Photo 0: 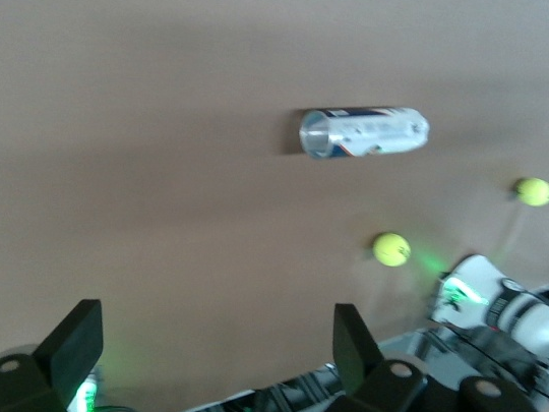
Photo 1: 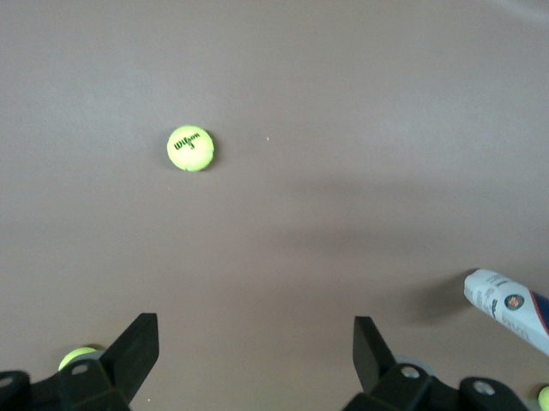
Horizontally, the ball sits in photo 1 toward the left.
